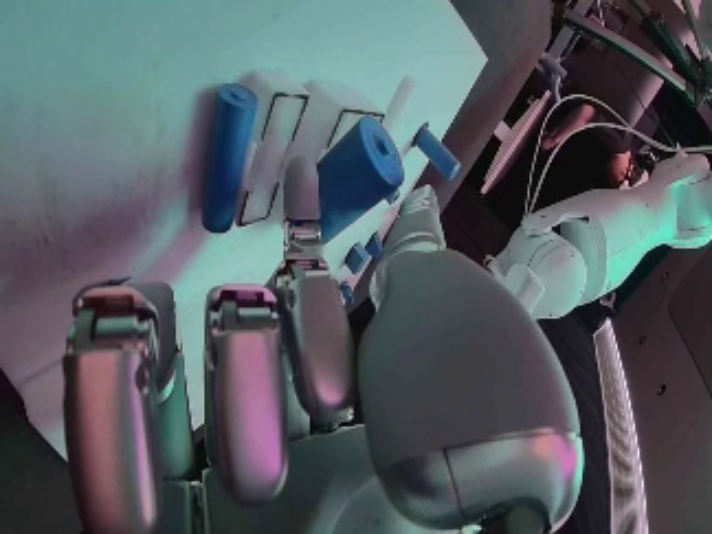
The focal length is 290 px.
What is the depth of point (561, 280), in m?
0.29
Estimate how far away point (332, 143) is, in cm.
13.5
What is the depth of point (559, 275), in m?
0.29
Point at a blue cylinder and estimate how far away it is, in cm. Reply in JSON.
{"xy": [225, 152], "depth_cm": 10.1}
